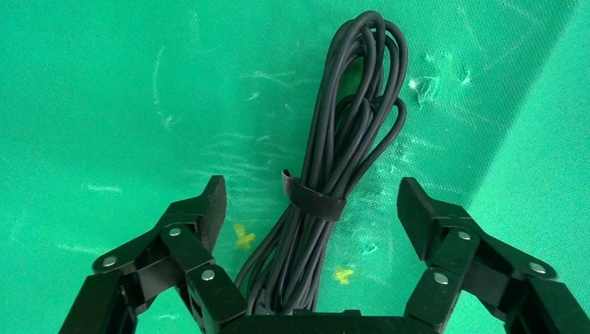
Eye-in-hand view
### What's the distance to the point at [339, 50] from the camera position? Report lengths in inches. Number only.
5.2

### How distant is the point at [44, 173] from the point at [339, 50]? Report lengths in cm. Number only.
17.3

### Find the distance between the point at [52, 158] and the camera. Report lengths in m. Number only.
0.166

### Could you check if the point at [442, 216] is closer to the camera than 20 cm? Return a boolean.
true

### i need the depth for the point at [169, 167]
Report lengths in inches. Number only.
6.6

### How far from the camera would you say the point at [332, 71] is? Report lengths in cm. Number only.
13.6

